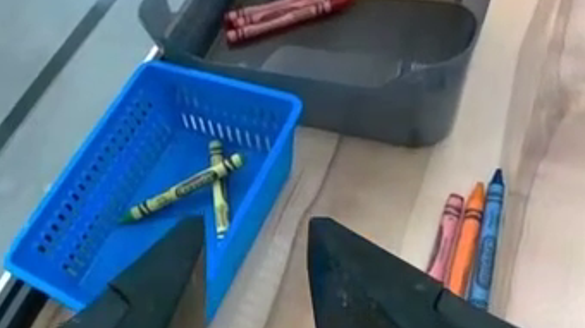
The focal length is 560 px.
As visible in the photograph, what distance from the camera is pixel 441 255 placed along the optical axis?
0.30m

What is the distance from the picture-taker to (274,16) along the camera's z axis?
409mm

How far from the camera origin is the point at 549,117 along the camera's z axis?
1.119 feet

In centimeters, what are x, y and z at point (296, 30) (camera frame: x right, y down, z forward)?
(0.2, -9.9, 41.1)

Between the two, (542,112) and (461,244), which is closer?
(461,244)

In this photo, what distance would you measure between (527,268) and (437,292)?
0.24m

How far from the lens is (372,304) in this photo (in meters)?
0.08

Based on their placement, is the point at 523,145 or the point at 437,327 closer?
the point at 437,327

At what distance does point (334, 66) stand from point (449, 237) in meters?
0.14

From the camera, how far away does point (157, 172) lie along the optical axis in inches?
14.16

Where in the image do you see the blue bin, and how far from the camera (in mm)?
(167, 181), 356 mm

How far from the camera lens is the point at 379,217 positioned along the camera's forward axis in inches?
12.77

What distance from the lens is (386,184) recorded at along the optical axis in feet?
1.10

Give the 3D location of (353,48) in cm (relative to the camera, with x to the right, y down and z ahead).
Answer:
(4.0, -8.0, 39.2)

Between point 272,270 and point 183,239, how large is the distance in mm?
230

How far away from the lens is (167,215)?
344mm

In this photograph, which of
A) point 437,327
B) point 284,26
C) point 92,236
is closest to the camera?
point 437,327

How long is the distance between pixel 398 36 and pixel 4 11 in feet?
6.32
